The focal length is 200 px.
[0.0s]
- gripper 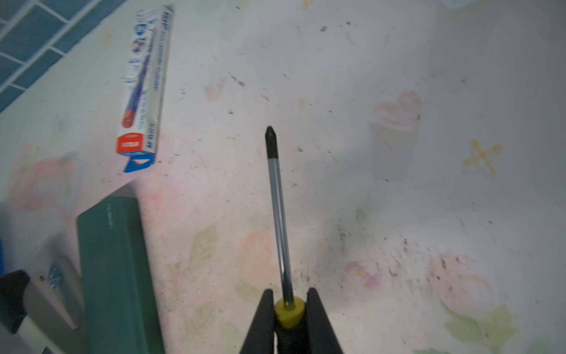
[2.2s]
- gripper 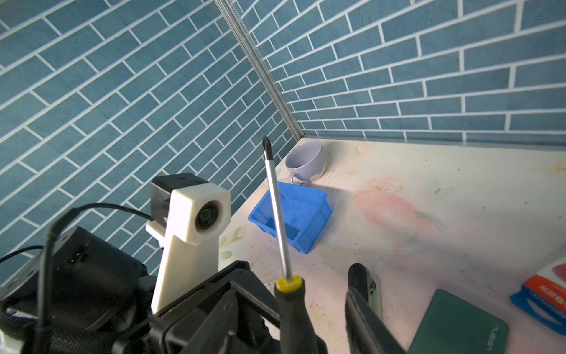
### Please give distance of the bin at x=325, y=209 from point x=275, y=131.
44.5 cm

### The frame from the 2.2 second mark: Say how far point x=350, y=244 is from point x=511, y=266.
21.9 cm

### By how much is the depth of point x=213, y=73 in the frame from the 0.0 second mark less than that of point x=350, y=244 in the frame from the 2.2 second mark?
16.6 cm

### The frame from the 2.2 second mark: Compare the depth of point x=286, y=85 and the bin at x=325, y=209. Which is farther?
Point x=286, y=85

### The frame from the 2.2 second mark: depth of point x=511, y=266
26.2 cm

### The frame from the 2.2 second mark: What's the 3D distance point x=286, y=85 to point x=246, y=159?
29.3 cm

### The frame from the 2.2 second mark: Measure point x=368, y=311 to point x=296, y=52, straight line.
64.0 cm

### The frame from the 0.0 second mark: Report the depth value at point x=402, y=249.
15.4 cm

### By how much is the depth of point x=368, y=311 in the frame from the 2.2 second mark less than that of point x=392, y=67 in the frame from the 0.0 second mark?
9.8 cm

